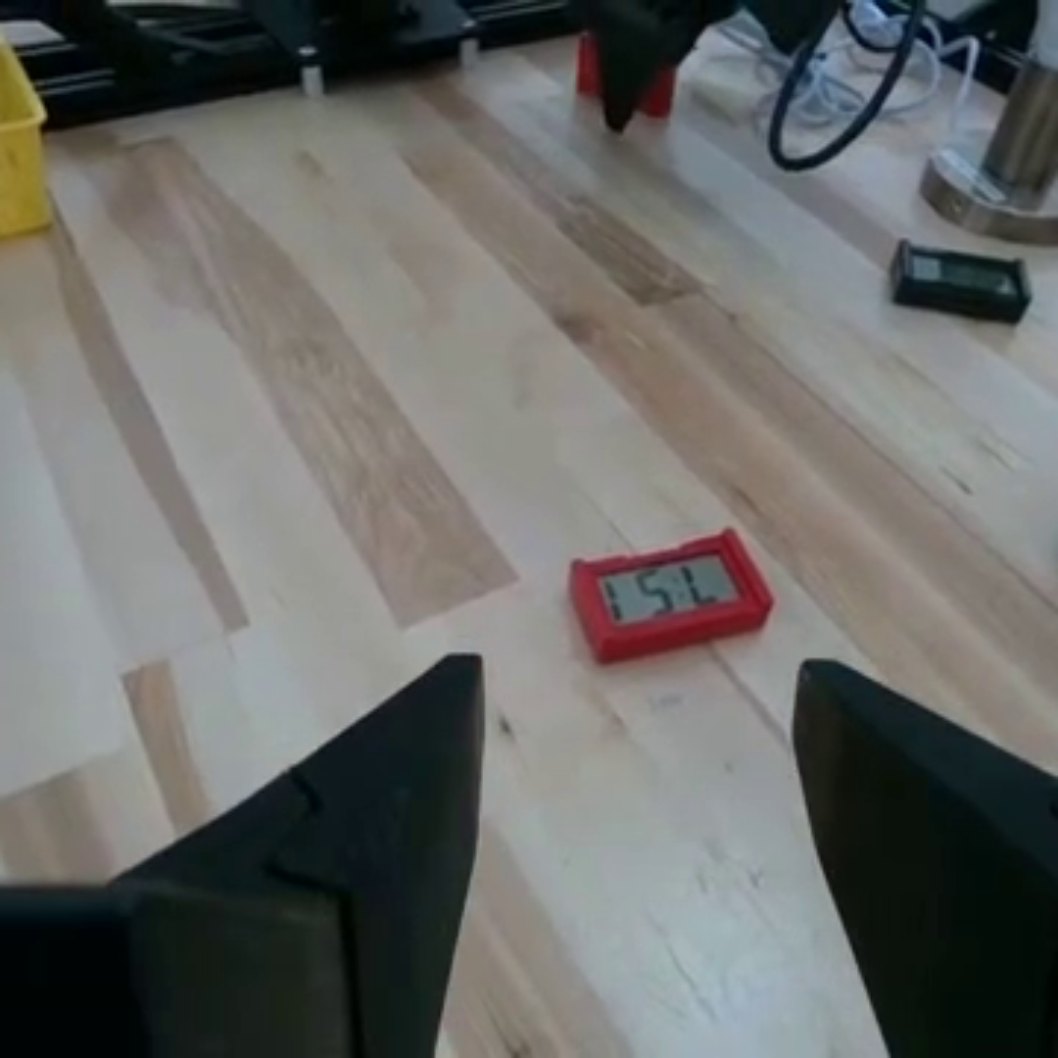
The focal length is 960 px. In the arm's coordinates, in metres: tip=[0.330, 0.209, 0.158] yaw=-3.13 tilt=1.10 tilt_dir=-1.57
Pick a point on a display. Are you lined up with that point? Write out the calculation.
Display: pixel (674, 598)
Spot straight below the gripper: below the picture
Gap right in the picture ≈ 0.033 m
Gap up in the picture ≈ 0.140 m
Picture right, in the arm's axes = (cos(yaw), sin(yaw)) = (cos(-3.13), sin(-3.13)) = (-1.000, -0.012)
Picture up, in the arm's axes = (-sin(yaw), cos(yaw)) = (0.012, -1.000)
Move = gap right × picture right + gap up × picture up = 0.033 × (-1.000, -0.012) + 0.140 × (0.012, -1.000) = (-0.031, -0.140) m
New position = tip + move = (0.330, 0.209) + (-0.031, -0.140) = (0.299, 0.069) m
Length of the move = √((-0.031)² + (-0.140)²) = 0.143 m
Lined up (within 0.02 m)? 0.143 ≥ 0.02, so no
